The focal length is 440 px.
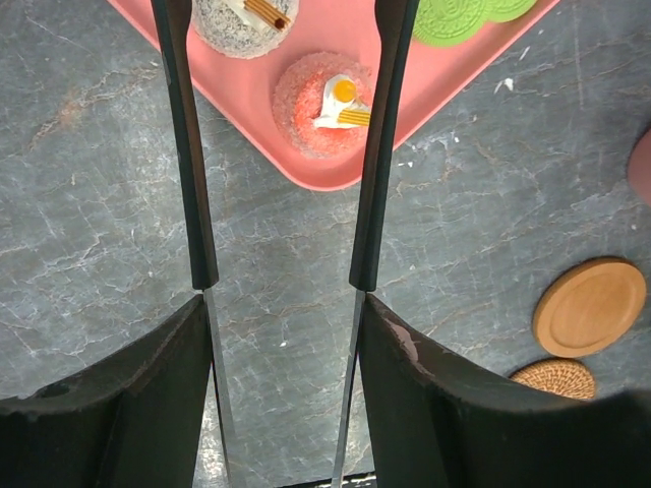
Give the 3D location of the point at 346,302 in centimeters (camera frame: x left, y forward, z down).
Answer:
(-1.4, 31.3, 4.1)

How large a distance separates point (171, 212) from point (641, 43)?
29.6 cm

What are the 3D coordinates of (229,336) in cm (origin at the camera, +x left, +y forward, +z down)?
(6.8, 30.4, 6.5)

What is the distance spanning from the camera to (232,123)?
22.7 centimetres

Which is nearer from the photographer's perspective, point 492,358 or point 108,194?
point 108,194

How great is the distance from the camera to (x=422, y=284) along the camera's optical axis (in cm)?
32.0

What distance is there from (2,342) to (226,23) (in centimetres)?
24.4

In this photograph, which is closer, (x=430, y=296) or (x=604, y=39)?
(x=604, y=39)

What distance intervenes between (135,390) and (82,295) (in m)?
0.230

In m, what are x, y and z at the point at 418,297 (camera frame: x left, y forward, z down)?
(-0.066, 0.324, 0.039)

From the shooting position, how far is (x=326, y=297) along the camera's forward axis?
12.07 inches

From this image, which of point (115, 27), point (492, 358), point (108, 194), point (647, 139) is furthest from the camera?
point (492, 358)

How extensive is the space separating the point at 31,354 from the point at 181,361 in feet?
0.800

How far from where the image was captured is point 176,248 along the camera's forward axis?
267mm

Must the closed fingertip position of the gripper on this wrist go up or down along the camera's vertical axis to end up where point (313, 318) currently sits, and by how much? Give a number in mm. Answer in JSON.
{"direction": "down", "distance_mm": 34}

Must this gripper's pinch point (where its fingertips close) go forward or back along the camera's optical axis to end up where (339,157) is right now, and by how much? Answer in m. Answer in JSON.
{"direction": "forward", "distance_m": 0.112}

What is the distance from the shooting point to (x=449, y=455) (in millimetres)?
64

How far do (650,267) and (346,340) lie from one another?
0.244m

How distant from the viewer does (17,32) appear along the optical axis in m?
0.199

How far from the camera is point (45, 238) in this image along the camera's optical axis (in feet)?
0.804

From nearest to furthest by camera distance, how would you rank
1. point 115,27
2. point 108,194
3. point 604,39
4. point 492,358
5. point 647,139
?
point 115,27
point 108,194
point 604,39
point 647,139
point 492,358

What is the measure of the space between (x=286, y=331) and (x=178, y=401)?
21.6 cm

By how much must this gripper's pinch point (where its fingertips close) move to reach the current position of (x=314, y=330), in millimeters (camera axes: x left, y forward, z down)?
(-6, 169, 44)

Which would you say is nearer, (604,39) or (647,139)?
(604,39)

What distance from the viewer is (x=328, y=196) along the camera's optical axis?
0.274 meters

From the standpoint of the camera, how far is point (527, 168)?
295 mm

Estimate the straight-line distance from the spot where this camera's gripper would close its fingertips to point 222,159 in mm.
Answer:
129
